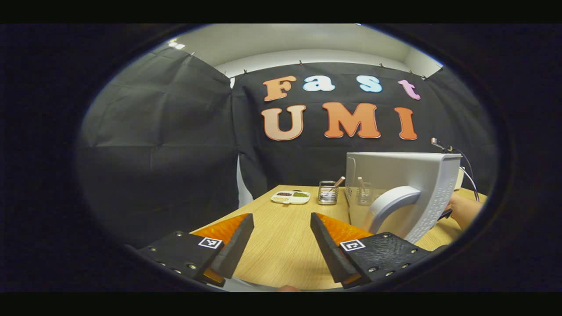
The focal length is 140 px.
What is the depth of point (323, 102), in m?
0.92
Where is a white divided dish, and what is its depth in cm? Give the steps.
Location: (290, 197)
Edges: (271, 197), (310, 197)
Apparent size = 310 - 271 = 39 px
True size: about 18.9 cm
Depth = focal length * true size / apparent size = 140 * 18.9 / 39 = 67.8 cm
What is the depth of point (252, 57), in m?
1.25
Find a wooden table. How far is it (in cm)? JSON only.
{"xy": [281, 250], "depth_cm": 26.4}
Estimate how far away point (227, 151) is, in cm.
107.2
